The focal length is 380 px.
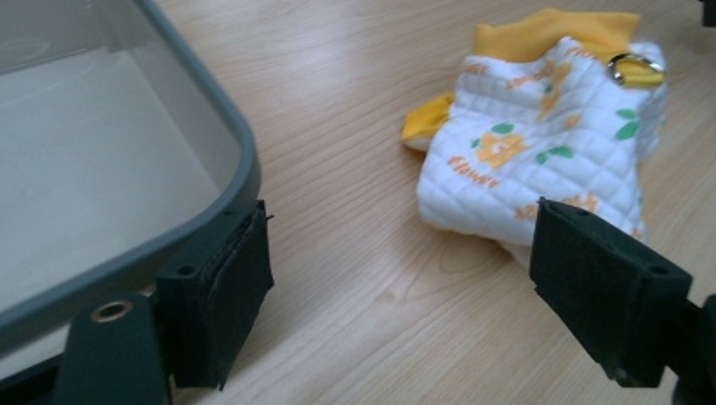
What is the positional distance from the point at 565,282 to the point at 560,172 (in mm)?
88

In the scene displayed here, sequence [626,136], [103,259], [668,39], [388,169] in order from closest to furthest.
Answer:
[626,136], [103,259], [388,169], [668,39]

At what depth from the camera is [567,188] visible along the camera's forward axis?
157 mm

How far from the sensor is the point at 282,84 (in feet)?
0.936

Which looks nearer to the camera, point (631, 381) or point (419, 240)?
point (631, 381)

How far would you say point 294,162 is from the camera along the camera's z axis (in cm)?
24.2

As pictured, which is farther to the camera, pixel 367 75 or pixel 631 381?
pixel 367 75

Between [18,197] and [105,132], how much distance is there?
0.195ft

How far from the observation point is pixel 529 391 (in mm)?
174

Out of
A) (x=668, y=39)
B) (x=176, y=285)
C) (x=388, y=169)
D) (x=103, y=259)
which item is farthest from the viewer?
(x=668, y=39)

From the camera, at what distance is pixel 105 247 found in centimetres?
19.8

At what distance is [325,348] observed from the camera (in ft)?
0.586

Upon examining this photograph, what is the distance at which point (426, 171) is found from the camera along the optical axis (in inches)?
7.66

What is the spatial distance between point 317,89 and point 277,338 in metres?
0.184

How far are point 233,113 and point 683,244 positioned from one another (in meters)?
0.270

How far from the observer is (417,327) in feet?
0.615

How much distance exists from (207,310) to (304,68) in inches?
10.43

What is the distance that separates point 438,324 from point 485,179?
2.97 inches

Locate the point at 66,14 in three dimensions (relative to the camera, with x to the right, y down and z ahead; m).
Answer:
(-0.203, -0.131, 0.261)

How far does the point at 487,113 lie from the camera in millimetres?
225

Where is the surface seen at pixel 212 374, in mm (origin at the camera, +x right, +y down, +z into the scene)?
(-26, 31, 68)

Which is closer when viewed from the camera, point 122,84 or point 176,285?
point 176,285

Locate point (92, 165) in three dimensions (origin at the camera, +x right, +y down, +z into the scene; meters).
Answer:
(-0.161, -0.022, 0.227)
